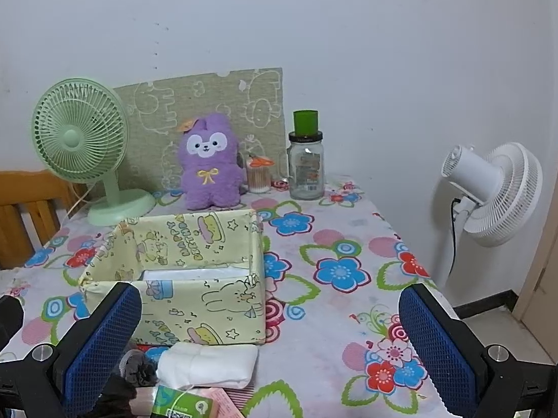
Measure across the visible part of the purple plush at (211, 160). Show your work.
Physical size ≈ 12.6 cm
Endpoints: (180, 163), (236, 158)
Apparent size = √((236 − 180)² + (163 − 158)²) = 56 px
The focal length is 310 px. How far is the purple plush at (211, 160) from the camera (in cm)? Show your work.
Depth = focal length × physical size / apparent size = 310 × 12.6 / 56 = 69.8 cm
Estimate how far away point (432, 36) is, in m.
0.668
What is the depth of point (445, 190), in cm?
84.5
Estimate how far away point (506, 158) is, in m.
0.632
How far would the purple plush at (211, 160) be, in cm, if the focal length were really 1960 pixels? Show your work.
Depth = focal length × physical size / apparent size = 1960 × 12.6 / 56 = 441.0 cm
